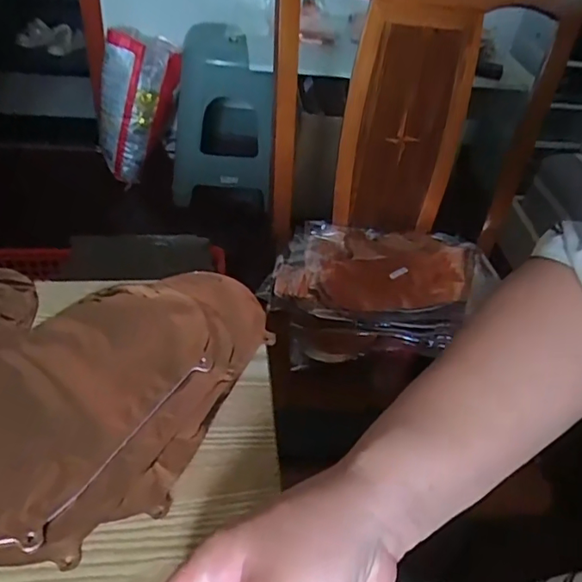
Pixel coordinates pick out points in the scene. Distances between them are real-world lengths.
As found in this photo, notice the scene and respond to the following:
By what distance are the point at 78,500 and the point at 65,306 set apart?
172 mm

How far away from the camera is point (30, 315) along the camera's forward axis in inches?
16.71

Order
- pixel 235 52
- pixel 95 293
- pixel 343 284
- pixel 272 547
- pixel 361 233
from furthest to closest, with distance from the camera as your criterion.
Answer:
pixel 235 52 > pixel 361 233 > pixel 343 284 > pixel 95 293 > pixel 272 547

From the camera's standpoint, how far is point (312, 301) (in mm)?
788

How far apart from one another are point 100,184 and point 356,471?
6.606 ft

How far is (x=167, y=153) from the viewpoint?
6.920 feet

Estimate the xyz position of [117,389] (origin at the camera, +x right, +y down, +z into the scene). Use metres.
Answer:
(-0.123, 0.070, 0.385)

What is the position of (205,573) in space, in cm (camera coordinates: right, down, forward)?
(-3.8, 12.6, 24.2)

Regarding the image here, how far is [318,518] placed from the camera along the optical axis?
0.23 m

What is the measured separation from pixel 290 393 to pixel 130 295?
1.266 feet

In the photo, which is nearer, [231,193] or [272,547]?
[272,547]

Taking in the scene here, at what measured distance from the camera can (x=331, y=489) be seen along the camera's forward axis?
9.41 inches

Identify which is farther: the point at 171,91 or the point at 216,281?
the point at 171,91

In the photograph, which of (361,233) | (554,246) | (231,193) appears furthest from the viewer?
(231,193)

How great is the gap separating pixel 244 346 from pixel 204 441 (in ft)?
0.28

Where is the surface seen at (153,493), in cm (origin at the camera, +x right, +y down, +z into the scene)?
(-8.3, 12.2, 32.7)

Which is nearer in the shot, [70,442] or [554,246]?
[554,246]

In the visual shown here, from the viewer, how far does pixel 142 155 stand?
202.9 centimetres

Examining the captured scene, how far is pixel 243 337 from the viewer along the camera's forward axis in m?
0.43

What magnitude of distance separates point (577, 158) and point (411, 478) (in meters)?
1.63

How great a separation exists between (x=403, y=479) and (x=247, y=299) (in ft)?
0.83

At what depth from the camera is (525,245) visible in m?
1.46

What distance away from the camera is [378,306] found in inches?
31.72
